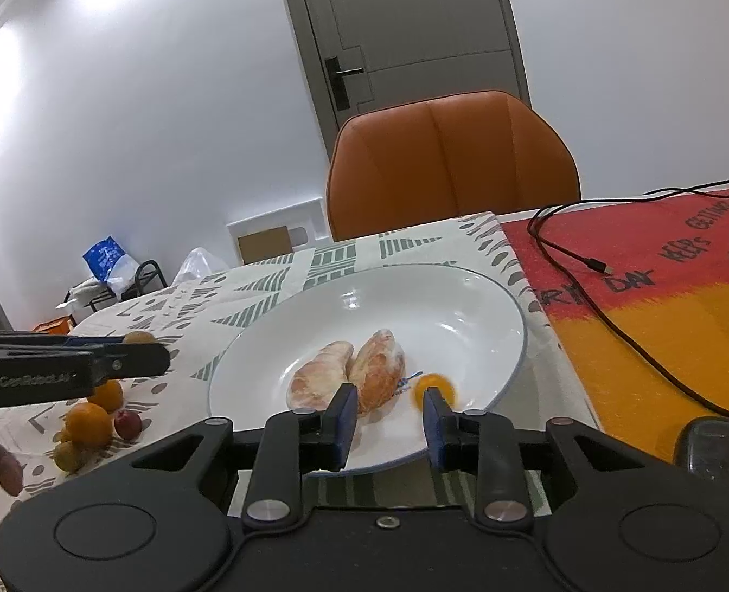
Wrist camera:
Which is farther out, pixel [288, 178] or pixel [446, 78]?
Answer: pixel [288, 178]
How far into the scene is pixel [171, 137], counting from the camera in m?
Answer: 1.61 m
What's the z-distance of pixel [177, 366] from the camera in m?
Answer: 0.36 m
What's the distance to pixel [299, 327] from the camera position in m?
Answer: 0.32 m
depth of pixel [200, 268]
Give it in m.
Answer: 1.68 m
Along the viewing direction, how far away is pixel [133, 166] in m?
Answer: 1.67 m
